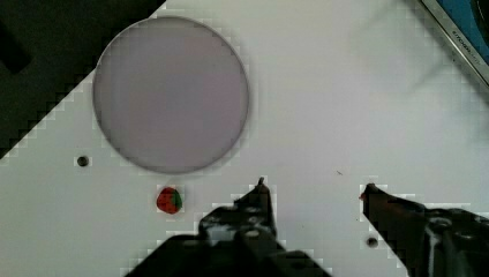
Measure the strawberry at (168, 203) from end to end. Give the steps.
True size ≈ 3.9 cm
Edge pixels: (168, 187), (168, 212)
Apparent size = 212 - 187 = 25 px
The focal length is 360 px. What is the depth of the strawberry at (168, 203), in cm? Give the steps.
Depth = focal length * true size / apparent size = 360 * 3.9 / 25 = 56.2 cm
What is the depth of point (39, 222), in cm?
54.9
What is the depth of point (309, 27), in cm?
54.7
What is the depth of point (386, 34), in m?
0.551
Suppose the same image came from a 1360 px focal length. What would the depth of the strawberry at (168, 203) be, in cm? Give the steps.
Depth = focal length * true size / apparent size = 1360 * 3.9 / 25 = 212.2 cm
